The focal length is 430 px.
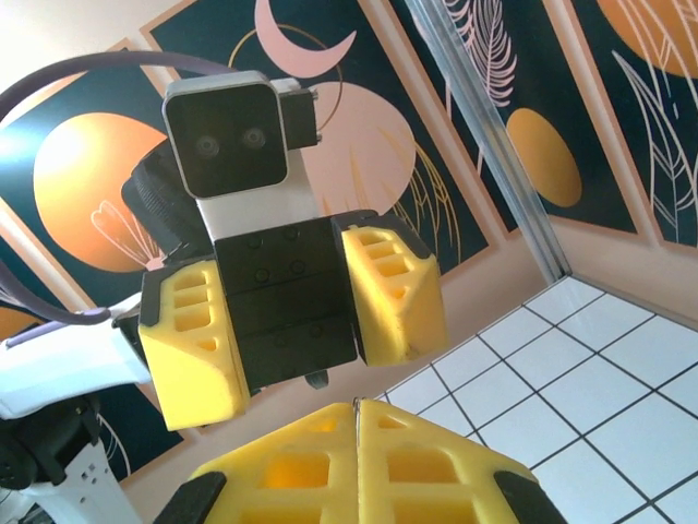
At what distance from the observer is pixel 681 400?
0.47 meters

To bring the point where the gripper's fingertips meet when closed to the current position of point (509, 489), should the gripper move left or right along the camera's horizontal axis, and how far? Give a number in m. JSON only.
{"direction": "right", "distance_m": 0.020}

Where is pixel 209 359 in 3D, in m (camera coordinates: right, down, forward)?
(-0.038, 0.025, 0.116)

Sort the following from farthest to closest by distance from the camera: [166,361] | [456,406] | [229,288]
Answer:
[456,406]
[229,288]
[166,361]

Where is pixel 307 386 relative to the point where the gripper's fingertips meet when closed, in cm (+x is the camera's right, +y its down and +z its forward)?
(-8.2, 19.8, 73.9)

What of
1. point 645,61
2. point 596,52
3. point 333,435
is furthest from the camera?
point 596,52

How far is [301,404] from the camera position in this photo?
0.84m

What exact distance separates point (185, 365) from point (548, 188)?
731 millimetres

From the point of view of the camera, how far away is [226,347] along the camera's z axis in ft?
0.40

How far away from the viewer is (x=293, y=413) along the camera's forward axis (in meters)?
0.84

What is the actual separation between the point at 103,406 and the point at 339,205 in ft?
1.90

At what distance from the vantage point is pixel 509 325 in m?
0.76

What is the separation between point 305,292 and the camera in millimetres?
191

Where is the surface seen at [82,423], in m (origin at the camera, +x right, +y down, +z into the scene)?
(-0.269, 0.158, 0.431)

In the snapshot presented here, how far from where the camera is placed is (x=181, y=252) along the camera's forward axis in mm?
264

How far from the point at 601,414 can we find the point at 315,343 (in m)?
0.47

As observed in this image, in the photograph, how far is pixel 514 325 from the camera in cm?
75.2

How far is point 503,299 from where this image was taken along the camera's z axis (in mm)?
850

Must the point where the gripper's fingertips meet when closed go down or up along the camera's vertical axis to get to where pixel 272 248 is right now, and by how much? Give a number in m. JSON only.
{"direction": "up", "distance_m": 0.042}

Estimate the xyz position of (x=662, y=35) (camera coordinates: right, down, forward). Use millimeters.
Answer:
(281, -207, 383)

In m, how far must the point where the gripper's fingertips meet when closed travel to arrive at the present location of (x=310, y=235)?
0.11

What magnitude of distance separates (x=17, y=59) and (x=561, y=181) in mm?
851

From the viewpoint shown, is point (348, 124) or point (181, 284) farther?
point (348, 124)

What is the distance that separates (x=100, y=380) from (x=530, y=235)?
2.425 feet

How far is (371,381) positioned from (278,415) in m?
0.19

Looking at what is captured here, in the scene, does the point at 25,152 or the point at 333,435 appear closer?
the point at 333,435

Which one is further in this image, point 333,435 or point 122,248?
point 122,248
